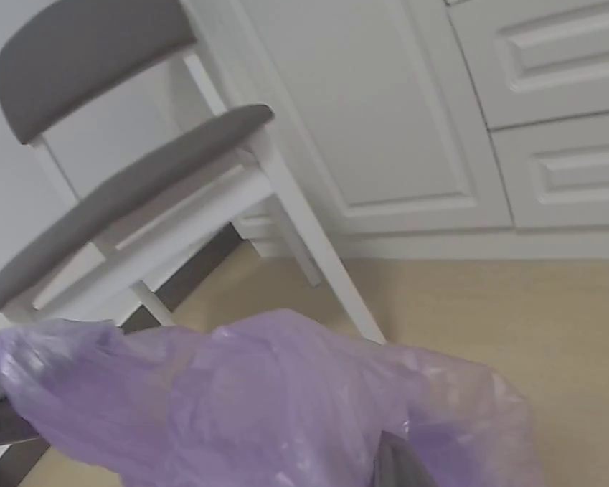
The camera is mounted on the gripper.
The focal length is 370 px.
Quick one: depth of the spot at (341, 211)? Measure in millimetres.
The camera is 793 millimetres from the spot at (341, 211).

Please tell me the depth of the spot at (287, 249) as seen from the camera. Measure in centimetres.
105.4 centimetres.

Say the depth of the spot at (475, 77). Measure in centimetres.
43.9 centimetres, roughly.

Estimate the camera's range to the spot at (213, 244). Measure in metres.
Estimated at 1.292 metres.

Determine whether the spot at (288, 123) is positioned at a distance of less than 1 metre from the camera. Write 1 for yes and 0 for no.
1

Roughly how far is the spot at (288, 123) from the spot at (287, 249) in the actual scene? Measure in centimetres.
Somewhere around 42.2 centimetres.

